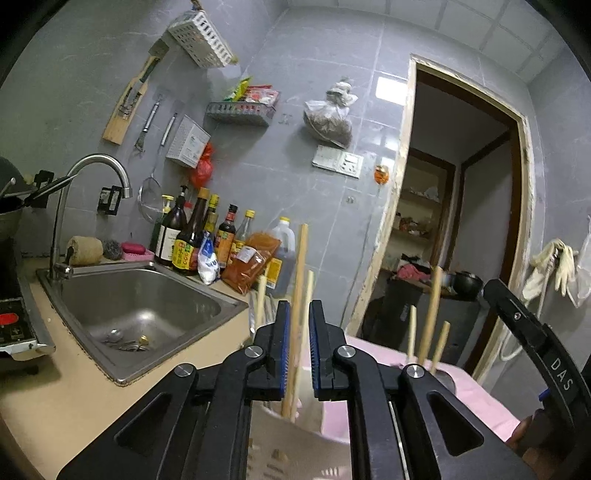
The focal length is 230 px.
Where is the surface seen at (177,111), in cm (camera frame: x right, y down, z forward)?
(-40.8, -47.3, 59.2)

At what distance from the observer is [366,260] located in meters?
0.754

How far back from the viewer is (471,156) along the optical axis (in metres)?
1.465

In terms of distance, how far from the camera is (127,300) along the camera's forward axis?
48.4 cm

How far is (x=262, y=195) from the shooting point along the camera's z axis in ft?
2.629

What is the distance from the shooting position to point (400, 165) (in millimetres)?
732

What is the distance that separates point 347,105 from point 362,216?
41.0cm

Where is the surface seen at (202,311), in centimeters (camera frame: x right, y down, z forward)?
(-24.6, 16.4, 54.1)

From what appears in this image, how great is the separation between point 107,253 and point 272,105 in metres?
0.764

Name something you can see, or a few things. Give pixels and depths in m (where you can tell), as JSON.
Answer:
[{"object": "beige utensil holder", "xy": [296, 439], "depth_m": 0.089}, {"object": "steel sink", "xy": [140, 314], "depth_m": 0.525}, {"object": "tap", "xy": [60, 221]}]

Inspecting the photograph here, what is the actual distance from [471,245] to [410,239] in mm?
680

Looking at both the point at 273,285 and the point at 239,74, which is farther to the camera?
the point at 239,74

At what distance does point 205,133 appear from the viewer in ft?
2.281

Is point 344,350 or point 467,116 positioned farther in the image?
point 467,116

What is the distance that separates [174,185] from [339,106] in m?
0.664

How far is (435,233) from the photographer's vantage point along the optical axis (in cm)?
185.5

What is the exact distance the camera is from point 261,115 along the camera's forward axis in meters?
0.700

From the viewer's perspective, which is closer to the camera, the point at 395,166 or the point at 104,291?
the point at 104,291
